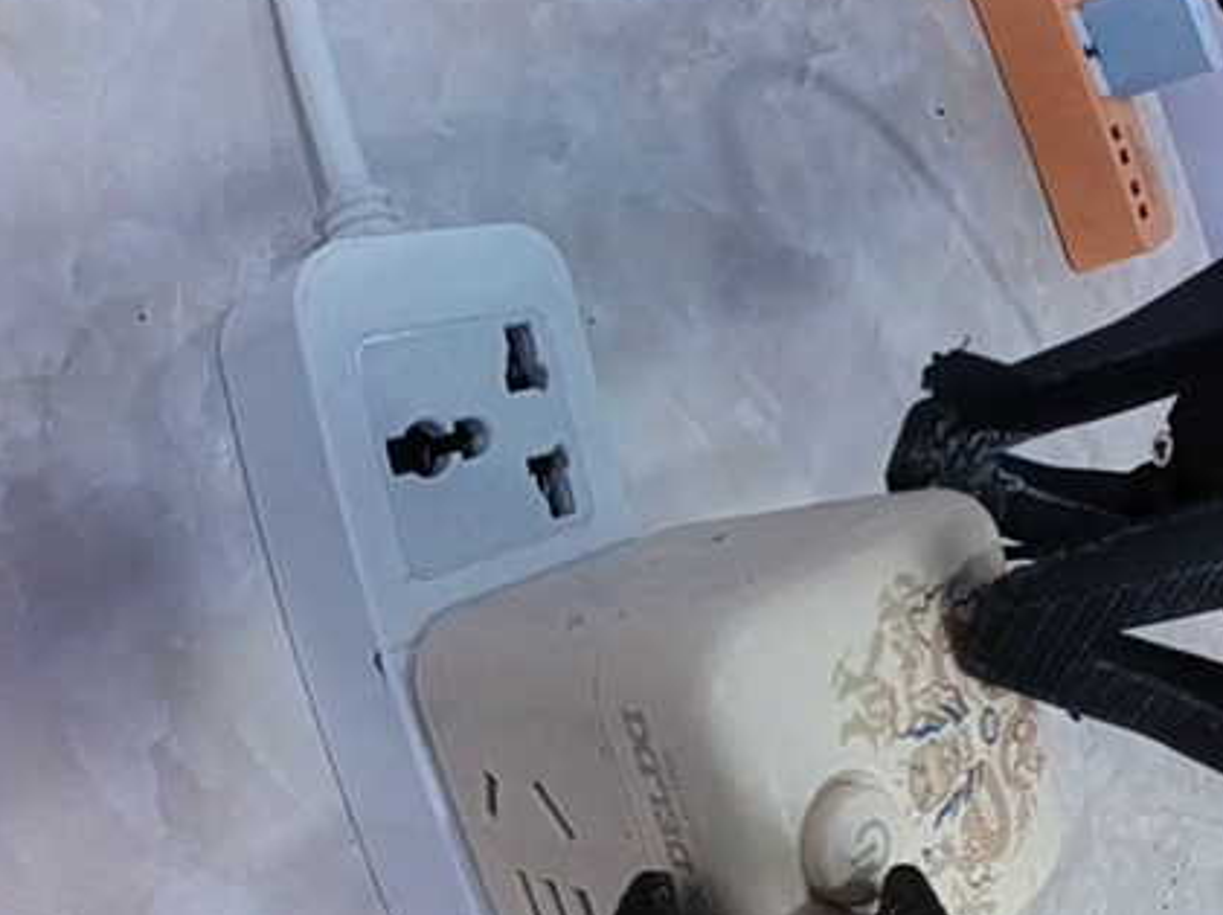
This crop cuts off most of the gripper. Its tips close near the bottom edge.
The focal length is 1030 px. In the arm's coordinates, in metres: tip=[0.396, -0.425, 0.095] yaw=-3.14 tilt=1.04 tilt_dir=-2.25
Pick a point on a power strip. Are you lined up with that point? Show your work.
Power strip: at (413, 384)
Where the gripper would land if lowered straight down: (774, 907)
Gap right in the picture ≈ -0.014 m
Gap up in the picture ≈ 0.064 m
Picture right, in the arm's axes = (cos(yaw), sin(yaw)) = (cos(-3.14), sin(-3.14)) = (-1.000, -0.002)
Picture up, in the arm's axes = (-sin(yaw), cos(yaw)) = (0.002, -1.000)
Move = gap right × picture right + gap up × picture up = -0.014 × (-1.000, -0.002) + 0.064 × (0.002, -1.000) = (0.014, -0.064) m
Target = tip + move = (0.396, -0.425) + (0.014, -0.064) = (0.410, -0.489) m
Distance to move = √(0.014² + (-0.064)²) = 0.066 m
Lined up (within 0.02 m)? 0.066 ≥ 0.02, so no
